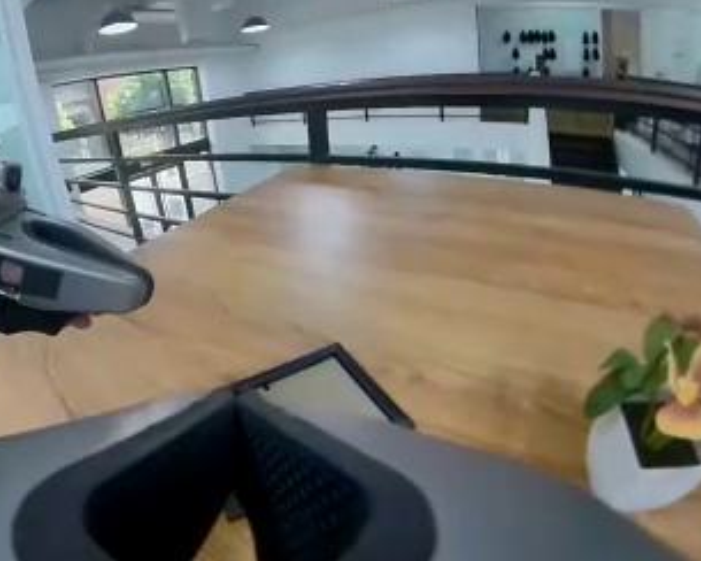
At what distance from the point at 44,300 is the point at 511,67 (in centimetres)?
700.6

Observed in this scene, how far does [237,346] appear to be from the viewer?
357 mm

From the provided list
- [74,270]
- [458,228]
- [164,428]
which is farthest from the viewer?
[458,228]

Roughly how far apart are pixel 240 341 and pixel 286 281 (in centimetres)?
12.5

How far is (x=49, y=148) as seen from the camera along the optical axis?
163.2 cm

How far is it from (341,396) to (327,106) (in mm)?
944

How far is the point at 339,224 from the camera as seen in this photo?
2.042 ft

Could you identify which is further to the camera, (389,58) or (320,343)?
(389,58)

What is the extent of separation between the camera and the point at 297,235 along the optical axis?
58.4 cm

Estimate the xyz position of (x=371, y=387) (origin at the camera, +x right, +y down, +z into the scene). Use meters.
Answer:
(0.020, 0.092, 0.310)

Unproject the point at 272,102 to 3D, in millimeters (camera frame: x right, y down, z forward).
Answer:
(-235, -592, 1039)

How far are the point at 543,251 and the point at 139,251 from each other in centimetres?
65.8

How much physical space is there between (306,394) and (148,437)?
0.784 ft

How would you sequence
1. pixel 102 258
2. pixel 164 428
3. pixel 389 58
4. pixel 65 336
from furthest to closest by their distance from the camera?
1. pixel 389 58
2. pixel 65 336
3. pixel 102 258
4. pixel 164 428

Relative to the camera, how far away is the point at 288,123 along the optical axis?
18.405 feet

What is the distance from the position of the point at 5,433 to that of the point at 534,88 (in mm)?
1124

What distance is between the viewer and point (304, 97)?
995mm

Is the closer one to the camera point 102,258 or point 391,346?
point 102,258

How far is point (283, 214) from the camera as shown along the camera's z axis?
0.663 meters

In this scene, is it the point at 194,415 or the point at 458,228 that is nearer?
the point at 194,415

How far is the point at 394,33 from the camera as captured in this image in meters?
5.055

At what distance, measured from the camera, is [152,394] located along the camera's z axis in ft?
0.949

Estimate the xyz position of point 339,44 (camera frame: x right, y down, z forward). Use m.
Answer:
(0.023, -4.006, 5.248)
